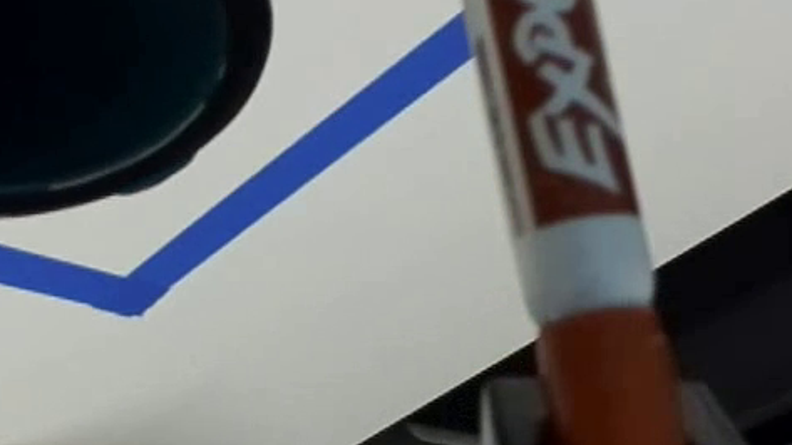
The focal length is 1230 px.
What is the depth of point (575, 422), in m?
0.15
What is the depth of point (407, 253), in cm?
53.9
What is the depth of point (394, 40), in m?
0.41
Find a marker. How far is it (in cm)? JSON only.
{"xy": [608, 377], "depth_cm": 15.0}
